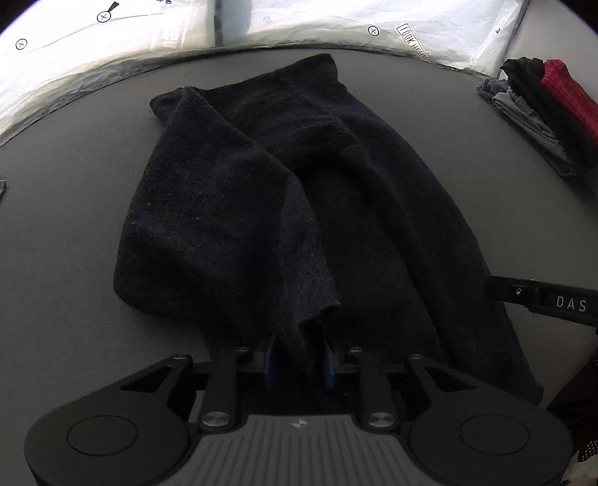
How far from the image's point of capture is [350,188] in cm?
21.5

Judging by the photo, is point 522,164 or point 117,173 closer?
point 117,173

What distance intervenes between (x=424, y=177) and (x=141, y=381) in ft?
0.784

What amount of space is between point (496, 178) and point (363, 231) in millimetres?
304

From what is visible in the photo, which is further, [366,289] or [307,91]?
[307,91]

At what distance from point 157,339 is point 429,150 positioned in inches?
14.94

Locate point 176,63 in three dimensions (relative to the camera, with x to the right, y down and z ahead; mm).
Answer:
(-235, -407, 393)

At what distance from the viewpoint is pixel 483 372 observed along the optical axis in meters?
0.161

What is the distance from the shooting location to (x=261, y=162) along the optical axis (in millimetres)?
187

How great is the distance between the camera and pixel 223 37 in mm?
386

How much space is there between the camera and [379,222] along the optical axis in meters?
0.195

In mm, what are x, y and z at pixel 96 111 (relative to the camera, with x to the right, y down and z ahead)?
(-333, -268, 315)

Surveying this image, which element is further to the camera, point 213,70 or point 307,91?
point 213,70

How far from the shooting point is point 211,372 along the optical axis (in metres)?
0.083

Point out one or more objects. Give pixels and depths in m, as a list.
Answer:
- navy sweater (299,209): 0.168 m

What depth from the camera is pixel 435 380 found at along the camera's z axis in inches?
3.22

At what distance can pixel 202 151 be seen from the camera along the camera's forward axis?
19.8 centimetres

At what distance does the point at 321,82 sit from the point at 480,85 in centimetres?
53.3
